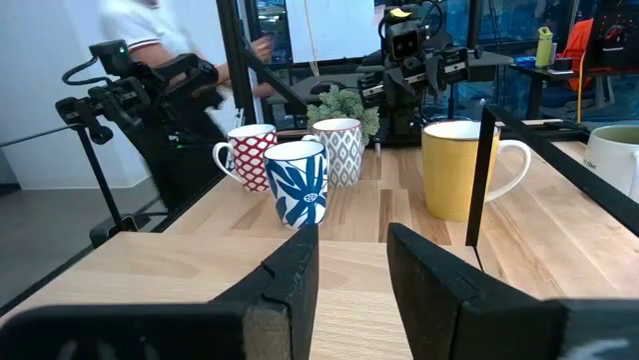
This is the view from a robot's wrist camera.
Operator: Should a rope on the yellow mug at (442, 158) be pulled rightwards to centre it in the frame?
Options: yes | no
Robot: no
Operator: Pushing it toward the image centre, which direction does the wooden board at (150, 268) go: right or left?
Options: right | left
Robot: right
Operator: Turned upside down by a half turn, would the image show the wooden board at (150, 268) in its right half?
Options: no | yes
Robot: yes
Operator: Should a rope on the yellow mug at (442, 158) be pulled leftwards to centre it in the frame?
Options: yes | no
Robot: yes
